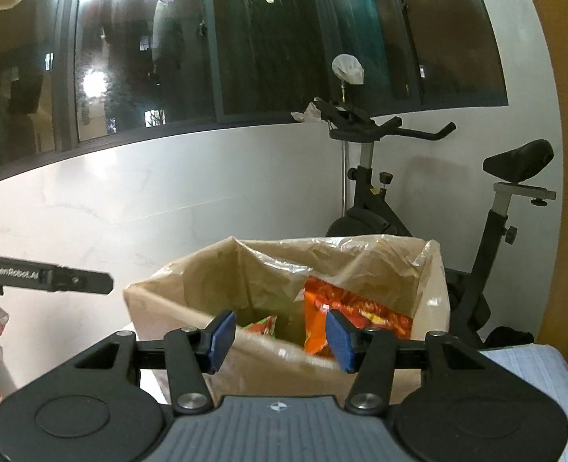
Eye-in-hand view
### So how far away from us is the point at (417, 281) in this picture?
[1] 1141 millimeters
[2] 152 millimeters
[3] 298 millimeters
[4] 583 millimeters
[3]

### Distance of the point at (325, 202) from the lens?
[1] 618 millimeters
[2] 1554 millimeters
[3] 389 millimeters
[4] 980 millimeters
[2]

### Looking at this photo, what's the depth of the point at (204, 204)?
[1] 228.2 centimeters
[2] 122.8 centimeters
[2]

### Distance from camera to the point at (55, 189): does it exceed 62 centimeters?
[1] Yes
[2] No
[1]

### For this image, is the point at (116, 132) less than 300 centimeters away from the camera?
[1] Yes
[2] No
[1]

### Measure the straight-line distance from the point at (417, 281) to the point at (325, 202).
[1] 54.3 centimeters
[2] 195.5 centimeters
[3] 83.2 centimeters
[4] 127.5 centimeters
[4]

